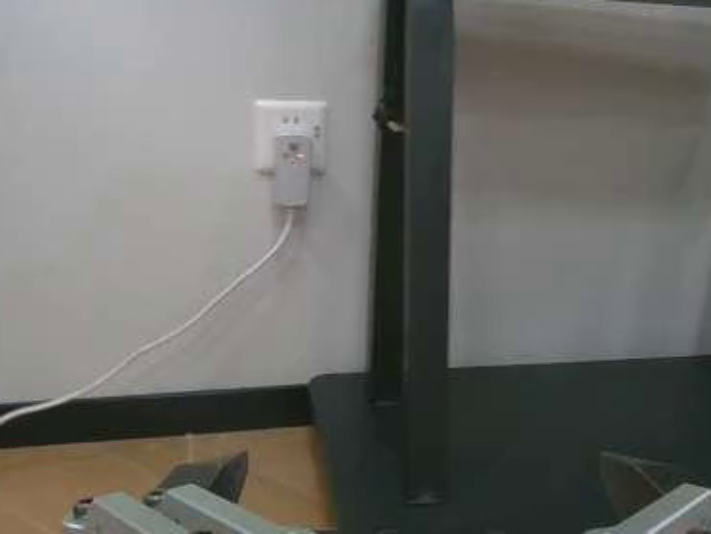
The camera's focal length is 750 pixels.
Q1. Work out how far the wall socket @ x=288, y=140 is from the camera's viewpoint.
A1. approx. 34.6 inches

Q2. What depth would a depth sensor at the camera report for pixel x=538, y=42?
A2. approx. 36.9 inches

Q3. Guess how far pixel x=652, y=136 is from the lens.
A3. approx. 39.6 inches

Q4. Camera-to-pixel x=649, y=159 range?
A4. approx. 40.0 inches

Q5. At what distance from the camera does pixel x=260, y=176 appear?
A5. approx. 36.2 inches

